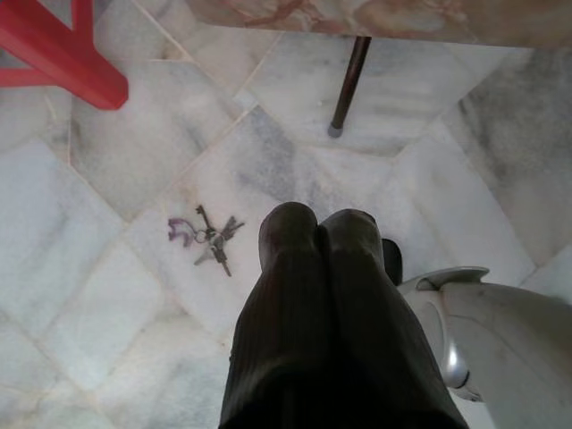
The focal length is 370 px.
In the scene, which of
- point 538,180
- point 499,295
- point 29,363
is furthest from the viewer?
point 29,363

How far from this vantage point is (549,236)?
2.038ft

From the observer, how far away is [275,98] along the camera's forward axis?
0.67 metres

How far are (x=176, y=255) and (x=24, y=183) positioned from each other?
1.081ft

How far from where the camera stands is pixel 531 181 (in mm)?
627

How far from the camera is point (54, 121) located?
2.250 feet

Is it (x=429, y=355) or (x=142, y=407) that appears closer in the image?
(x=429, y=355)

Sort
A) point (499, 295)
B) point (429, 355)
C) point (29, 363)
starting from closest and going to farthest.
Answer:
point (429, 355), point (499, 295), point (29, 363)

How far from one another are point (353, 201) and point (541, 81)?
0.39m

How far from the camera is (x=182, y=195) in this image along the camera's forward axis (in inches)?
26.72

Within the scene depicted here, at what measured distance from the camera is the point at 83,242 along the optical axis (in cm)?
69.2

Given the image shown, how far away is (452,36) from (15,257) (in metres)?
0.82

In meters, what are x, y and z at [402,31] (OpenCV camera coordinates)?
(0.130, -0.205, 0.406)

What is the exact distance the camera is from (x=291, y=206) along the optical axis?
0.10 m

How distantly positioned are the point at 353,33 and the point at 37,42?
16.63 inches

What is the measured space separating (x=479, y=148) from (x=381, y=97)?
198 mm

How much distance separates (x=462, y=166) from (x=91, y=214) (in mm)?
699

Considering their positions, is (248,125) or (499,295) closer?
(499,295)

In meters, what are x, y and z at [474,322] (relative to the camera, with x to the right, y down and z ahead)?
(0.137, 0.081, 0.262)

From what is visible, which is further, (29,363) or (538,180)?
(29,363)

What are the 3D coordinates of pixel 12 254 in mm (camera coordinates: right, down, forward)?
(-536, 82, 693)

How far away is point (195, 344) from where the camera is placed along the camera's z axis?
0.67 meters

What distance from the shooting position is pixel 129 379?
0.68 m
